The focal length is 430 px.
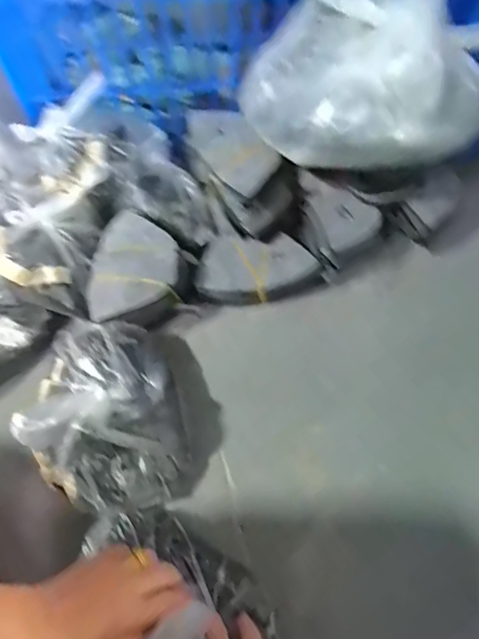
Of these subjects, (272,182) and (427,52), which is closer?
(427,52)

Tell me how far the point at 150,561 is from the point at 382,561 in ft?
1.095

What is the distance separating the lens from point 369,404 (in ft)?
2.193

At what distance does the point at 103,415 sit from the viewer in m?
0.443

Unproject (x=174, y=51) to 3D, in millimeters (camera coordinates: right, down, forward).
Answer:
(-92, -382, 615)

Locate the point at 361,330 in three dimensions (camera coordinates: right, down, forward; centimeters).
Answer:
(19.3, 1.7, 67.5)

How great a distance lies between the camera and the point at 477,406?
626 millimetres

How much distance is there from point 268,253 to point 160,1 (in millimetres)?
344

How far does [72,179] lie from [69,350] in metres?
0.224

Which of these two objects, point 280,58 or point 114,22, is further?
point 114,22

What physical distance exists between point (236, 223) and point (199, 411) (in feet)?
0.838

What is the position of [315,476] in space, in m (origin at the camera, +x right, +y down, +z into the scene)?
(0.091, 0.186, 0.515)

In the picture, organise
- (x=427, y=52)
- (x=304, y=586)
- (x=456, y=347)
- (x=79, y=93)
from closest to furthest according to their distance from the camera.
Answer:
(x=427, y=52), (x=304, y=586), (x=79, y=93), (x=456, y=347)

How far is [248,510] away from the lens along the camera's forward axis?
0.513 m

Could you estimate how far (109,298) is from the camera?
530 millimetres

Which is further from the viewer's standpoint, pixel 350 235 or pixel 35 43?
pixel 35 43

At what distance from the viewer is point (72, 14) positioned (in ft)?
2.094

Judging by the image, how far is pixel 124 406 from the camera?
0.466 m

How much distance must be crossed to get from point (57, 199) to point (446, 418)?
2.061 feet

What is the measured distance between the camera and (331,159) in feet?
1.699

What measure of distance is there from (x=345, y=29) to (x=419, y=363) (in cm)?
46.2

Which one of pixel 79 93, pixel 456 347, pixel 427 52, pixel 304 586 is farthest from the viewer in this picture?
pixel 456 347

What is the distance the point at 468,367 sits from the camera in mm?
643
